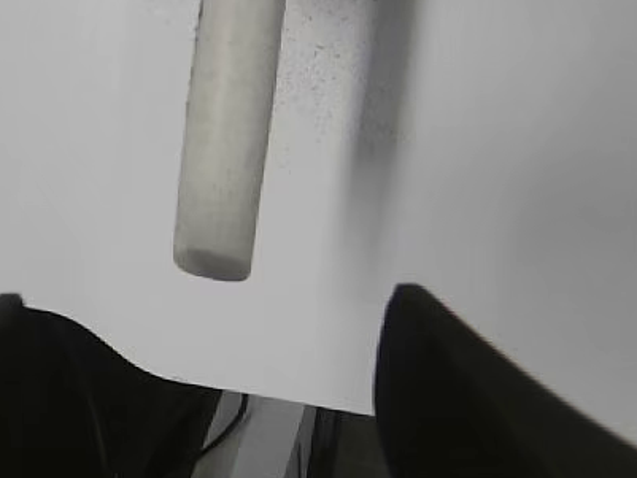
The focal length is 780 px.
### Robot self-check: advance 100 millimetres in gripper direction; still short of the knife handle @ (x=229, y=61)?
No.

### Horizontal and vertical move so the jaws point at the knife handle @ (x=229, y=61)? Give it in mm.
right 6 / up 31

